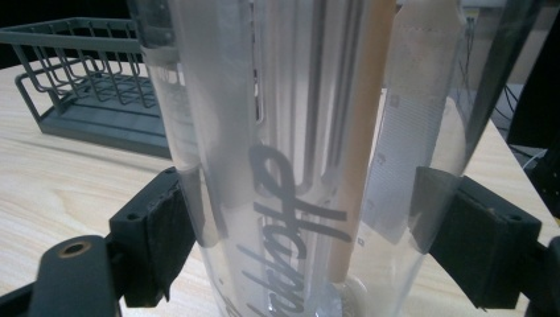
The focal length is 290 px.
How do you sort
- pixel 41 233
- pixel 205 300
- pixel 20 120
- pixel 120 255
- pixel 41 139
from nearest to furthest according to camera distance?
pixel 120 255 < pixel 205 300 < pixel 41 233 < pixel 41 139 < pixel 20 120

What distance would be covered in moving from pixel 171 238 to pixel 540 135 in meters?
1.485

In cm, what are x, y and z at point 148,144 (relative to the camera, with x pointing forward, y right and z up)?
(26.5, -12.1, 1.4)

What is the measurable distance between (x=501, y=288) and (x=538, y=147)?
1.466m

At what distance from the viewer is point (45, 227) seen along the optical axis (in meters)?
0.199

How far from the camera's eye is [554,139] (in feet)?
3.553

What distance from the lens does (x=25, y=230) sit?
0.197 metres

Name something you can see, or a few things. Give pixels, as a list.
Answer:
- cup (297,164)

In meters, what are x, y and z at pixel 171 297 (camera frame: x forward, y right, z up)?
(0.153, -0.058, -0.075)

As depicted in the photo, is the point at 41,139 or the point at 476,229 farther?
the point at 41,139

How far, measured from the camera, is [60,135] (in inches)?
12.04

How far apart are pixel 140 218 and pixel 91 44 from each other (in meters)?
0.228

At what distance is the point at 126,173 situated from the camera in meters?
0.249

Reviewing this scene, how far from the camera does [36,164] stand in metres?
0.264

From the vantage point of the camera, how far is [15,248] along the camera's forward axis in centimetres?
18.5

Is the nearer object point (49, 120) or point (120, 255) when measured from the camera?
point (120, 255)

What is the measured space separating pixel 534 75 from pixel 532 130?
0.227 metres

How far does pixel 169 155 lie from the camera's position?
26.0 cm
